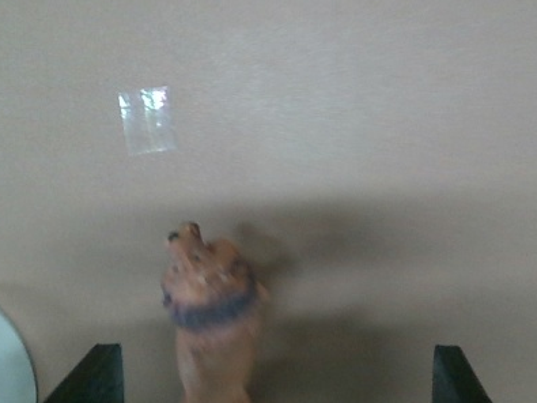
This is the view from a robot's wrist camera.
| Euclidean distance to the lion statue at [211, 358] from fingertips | 4 cm |
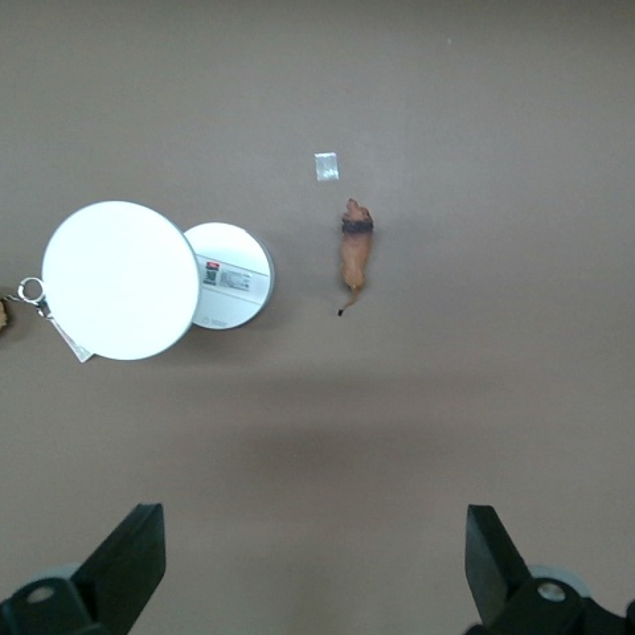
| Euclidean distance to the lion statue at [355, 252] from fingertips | 41 cm |
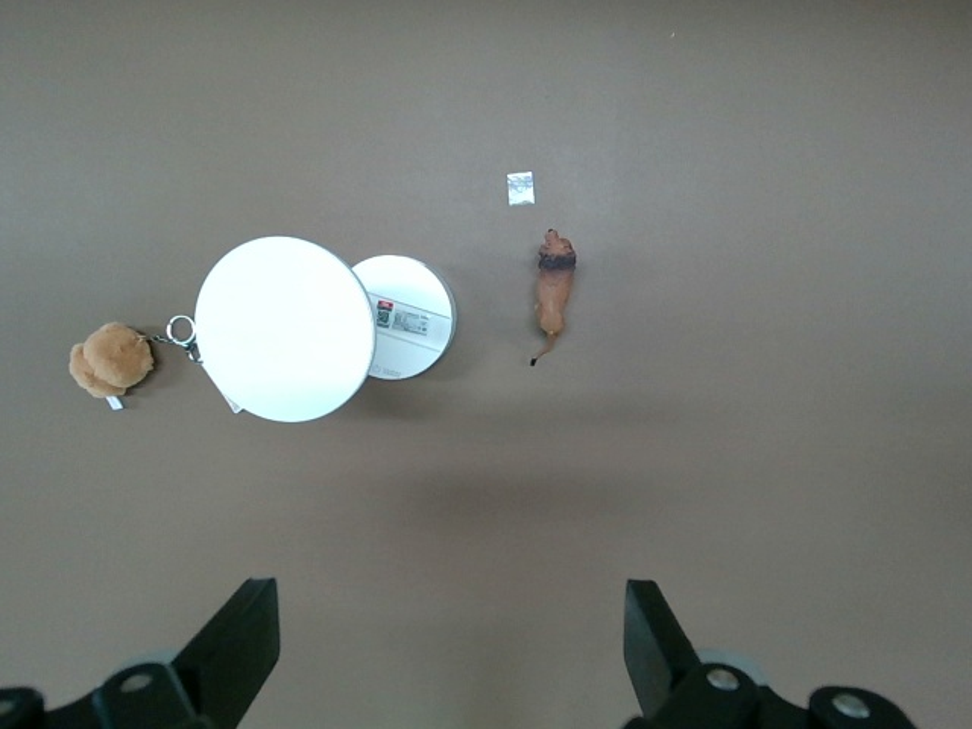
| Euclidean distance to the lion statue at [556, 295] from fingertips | 40 cm |
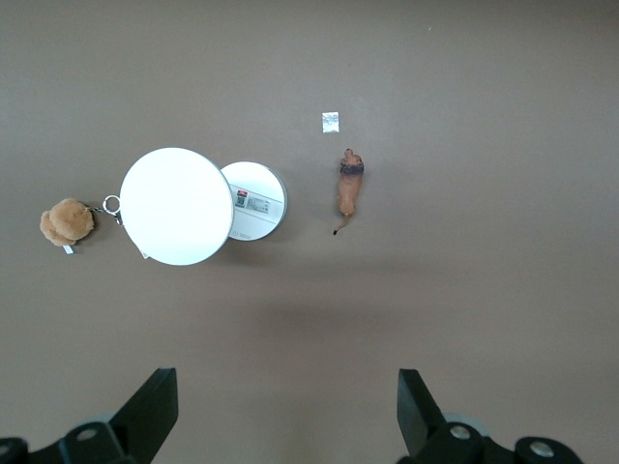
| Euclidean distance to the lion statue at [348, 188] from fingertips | 40 cm |
